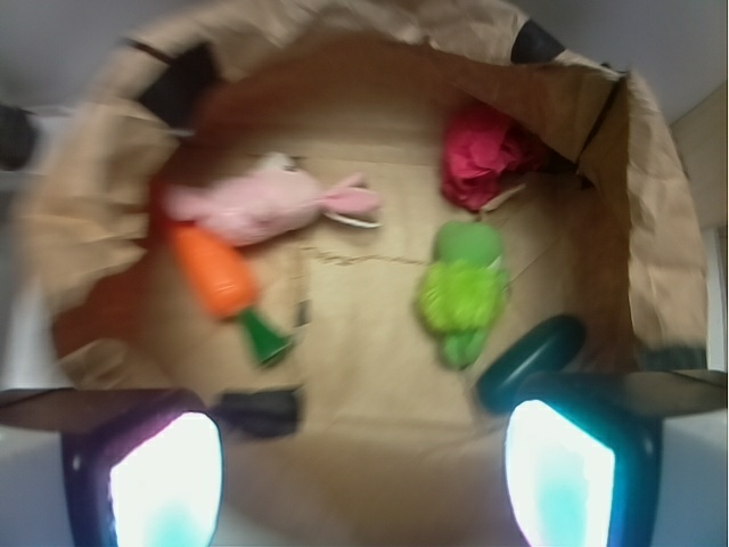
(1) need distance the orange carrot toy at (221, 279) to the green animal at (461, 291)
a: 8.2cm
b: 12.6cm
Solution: b
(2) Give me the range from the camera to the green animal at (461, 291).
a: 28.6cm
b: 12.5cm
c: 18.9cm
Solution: c
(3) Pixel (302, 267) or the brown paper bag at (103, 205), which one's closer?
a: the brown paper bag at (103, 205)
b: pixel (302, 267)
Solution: a
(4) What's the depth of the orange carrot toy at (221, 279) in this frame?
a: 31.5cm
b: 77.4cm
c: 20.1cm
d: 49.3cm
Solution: c
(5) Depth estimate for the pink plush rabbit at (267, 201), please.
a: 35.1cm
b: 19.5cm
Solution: b
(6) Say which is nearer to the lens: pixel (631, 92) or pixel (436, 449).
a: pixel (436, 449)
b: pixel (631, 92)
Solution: b
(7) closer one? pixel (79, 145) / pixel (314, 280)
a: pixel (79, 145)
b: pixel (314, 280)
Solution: a
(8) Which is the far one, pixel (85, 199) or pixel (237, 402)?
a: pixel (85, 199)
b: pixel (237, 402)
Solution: b
